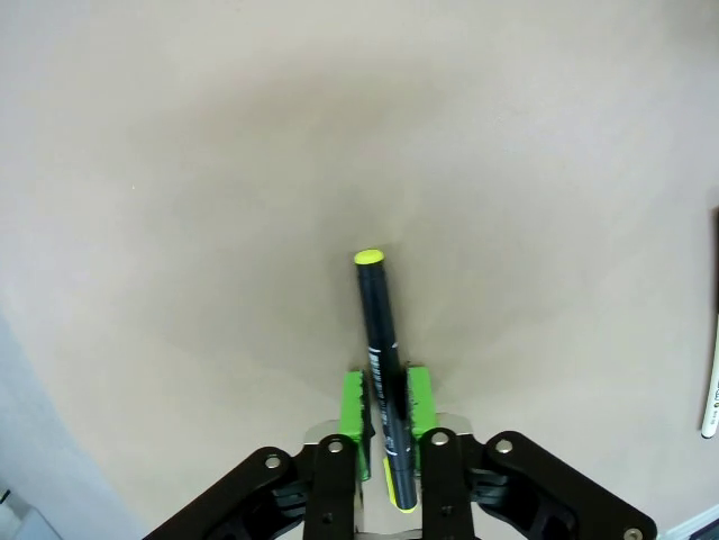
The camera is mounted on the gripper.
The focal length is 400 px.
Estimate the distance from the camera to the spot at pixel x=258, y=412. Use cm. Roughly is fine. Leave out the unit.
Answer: 17
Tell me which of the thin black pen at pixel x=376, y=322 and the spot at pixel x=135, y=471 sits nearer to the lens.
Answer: thin black pen at pixel x=376, y=322
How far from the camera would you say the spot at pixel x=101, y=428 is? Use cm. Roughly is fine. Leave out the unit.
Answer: 19
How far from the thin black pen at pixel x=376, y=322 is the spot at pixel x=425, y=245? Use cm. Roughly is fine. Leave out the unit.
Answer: 3
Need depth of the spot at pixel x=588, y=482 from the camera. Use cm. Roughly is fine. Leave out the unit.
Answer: 8
